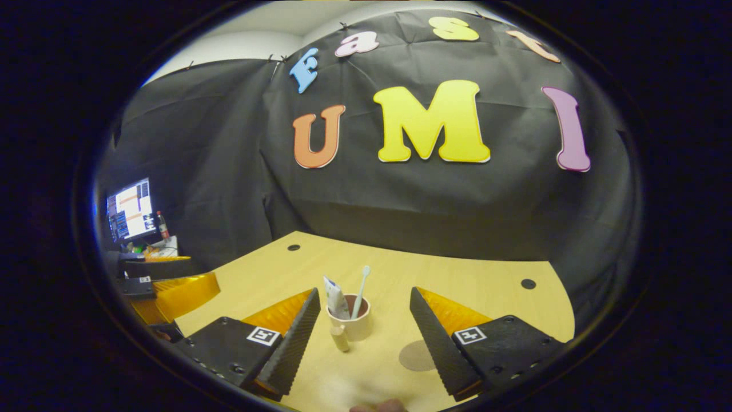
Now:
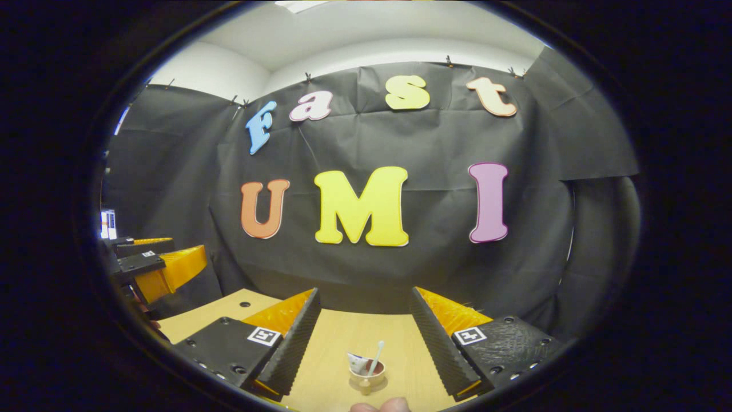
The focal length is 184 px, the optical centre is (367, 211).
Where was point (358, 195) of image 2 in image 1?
[426, 107]
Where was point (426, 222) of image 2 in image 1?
[509, 136]
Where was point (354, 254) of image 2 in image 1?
[426, 173]
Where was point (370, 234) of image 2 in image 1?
[445, 148]
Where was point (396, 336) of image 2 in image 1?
[468, 281]
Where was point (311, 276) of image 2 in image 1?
[375, 204]
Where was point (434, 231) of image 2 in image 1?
[519, 147]
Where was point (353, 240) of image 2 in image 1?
[424, 156]
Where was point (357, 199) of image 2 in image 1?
[425, 110]
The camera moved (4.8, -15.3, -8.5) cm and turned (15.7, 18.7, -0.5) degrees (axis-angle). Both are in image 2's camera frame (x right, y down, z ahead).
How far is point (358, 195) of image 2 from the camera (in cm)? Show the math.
In image 1: (426, 107)
Lens distortion: too large to triangulate
Estimated depth ≈ 68.7 cm
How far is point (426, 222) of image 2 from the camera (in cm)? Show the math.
In image 1: (509, 136)
Lens distortion: too large to triangulate
Estimated depth ≈ 61.2 cm
